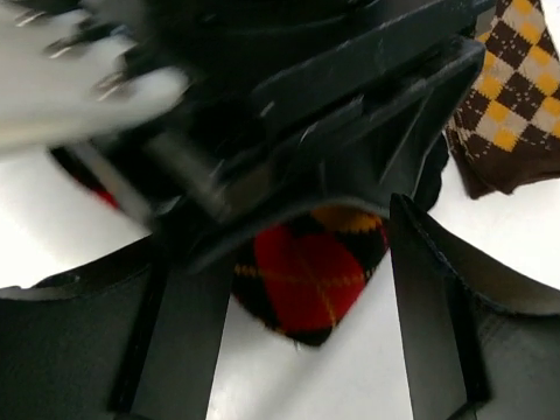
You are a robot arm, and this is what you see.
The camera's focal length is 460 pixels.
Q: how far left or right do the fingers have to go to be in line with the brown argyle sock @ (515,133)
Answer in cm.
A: Right: 9.9 cm.
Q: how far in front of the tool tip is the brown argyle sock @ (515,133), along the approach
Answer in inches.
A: 3.0 in.
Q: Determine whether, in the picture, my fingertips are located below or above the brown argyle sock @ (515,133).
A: Below.
